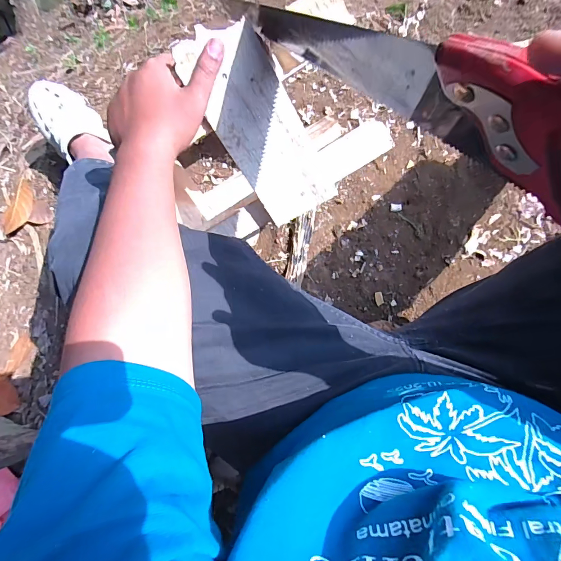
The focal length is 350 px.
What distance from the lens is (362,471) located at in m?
0.23

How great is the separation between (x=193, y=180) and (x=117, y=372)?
59.0 cm

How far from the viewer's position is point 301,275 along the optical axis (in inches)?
25.05

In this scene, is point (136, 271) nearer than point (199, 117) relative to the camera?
Yes

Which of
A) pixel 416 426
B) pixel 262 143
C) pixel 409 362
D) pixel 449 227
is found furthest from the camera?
pixel 449 227

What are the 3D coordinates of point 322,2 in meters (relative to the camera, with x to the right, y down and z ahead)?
(0.042, -0.279, 0.354)

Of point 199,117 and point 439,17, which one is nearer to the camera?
point 199,117

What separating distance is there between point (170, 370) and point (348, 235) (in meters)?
0.47

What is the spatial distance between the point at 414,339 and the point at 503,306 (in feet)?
0.34

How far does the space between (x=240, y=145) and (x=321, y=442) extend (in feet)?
1.05

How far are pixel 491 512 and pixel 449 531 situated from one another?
0.157ft

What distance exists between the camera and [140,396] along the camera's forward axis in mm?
214

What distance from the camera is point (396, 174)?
642mm

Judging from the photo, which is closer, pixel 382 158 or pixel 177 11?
pixel 382 158

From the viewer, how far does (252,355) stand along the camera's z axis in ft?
1.16

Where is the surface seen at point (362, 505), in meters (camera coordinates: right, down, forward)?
(0.052, 0.141, 0.221)

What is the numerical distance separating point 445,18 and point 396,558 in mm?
927

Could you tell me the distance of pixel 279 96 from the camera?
38.4 cm

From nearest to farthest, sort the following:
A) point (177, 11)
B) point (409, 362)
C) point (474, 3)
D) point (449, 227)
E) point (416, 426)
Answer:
point (416, 426), point (409, 362), point (449, 227), point (474, 3), point (177, 11)

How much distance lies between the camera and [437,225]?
607 millimetres

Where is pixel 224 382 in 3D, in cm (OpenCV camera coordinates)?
(-5.5, 10.1, 35.0)

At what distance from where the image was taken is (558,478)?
224 millimetres

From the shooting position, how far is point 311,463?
228 millimetres
